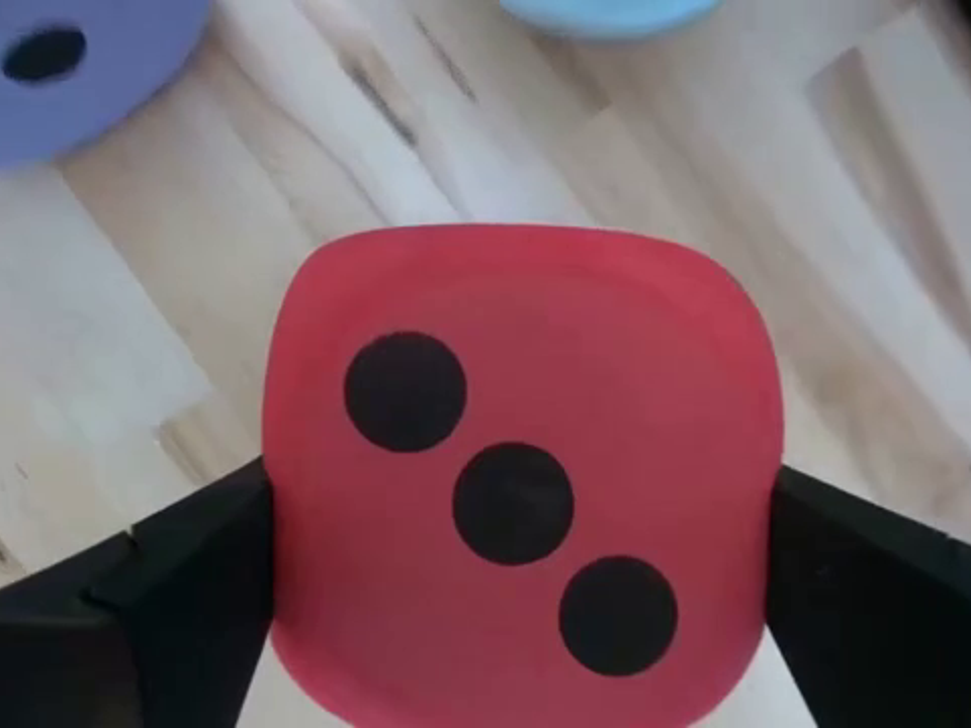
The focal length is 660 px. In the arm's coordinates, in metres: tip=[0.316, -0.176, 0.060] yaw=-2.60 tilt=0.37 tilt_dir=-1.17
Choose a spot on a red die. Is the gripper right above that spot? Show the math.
Red die: pixel (516, 498)
Going straight down, the gripper lands at: (516, 480)
Gap right in the image ≈ -0.002 m
Gap up in the image ≈ 0.000 m
Image right, in the arm's axes = (cos(yaw), sin(yaw)) = (cos(-2.60), sin(-2.60)) = (-0.857, -0.516)
Image up, in the arm's axes = (-sin(yaw), cos(yaw)) = (0.516, -0.857)
Move = gap right · image right + gap up · image up = -0.002 · (-0.857, -0.516) + 0.000 · (0.516, -0.857) = (0.002, 0.001) m
New position = tip + move = (0.316, -0.176) + (0.002, 0.001) = (0.318, -0.175) m
Length of the move = √(0.002² + 0.001²) = 0.002 m
Lined up (within 0.02 m)? 0.002 < 0.02, so yes
